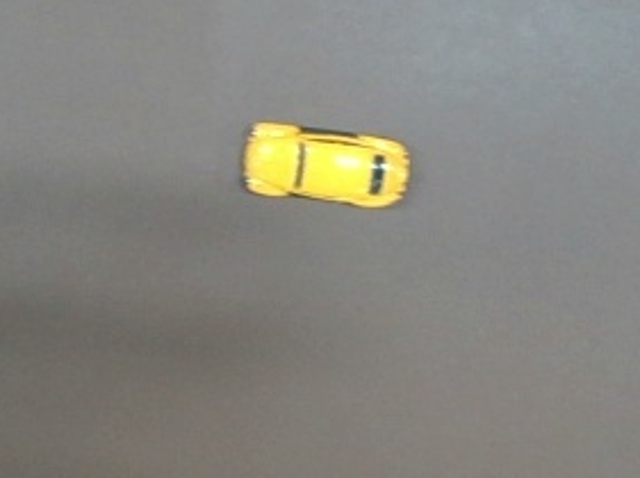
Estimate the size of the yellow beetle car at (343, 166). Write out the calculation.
Real size ≈ 10.6 cm
Opposite edges: (244, 156), (409, 174)
Size in the image = √((409 − 244)² + (174 − 156)²) = 166 px
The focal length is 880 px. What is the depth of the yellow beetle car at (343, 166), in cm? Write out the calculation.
Depth = focal length × real size / size in the image = 880 × 10.6 / 166 = 56.2 cm
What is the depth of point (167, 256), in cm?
60.3
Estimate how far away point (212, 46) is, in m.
0.58
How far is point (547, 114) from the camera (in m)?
0.58
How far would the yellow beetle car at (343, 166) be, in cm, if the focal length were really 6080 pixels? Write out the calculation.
Depth = focal length × real size / size in the image = 6080 × 10.6 / 166 = 388.2 cm
